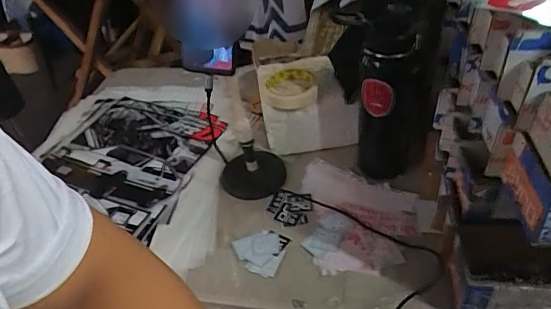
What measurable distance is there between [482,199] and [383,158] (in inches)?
12.22

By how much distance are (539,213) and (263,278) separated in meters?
0.35

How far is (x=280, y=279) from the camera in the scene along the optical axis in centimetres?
61.3

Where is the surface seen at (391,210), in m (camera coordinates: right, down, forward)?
(0.179, 0.087, 0.696)

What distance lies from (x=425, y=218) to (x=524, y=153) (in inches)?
10.57

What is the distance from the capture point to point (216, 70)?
60.0 cm

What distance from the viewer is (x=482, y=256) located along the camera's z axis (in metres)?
0.56

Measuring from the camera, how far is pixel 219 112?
915mm

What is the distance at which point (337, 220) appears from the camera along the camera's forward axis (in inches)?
26.84

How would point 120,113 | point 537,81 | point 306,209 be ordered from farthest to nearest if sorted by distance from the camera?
point 120,113 > point 306,209 > point 537,81

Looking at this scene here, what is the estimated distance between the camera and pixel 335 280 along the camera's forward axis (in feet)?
1.99

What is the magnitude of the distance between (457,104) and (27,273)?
0.52 metres

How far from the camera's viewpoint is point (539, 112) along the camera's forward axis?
0.39 meters

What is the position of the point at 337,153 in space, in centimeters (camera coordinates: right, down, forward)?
(11.4, -0.2, 83.5)

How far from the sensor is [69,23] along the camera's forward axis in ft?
6.88

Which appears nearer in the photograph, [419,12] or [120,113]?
[419,12]

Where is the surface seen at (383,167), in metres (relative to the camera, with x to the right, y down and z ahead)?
(0.200, 0.025, 0.835)

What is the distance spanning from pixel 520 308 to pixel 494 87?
25.2 centimetres

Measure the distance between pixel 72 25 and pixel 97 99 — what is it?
1300mm

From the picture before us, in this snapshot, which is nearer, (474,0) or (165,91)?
(474,0)

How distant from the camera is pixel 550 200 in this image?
1.249 ft

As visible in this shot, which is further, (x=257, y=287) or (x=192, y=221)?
(x=192, y=221)

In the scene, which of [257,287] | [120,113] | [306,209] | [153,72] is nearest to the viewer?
[257,287]
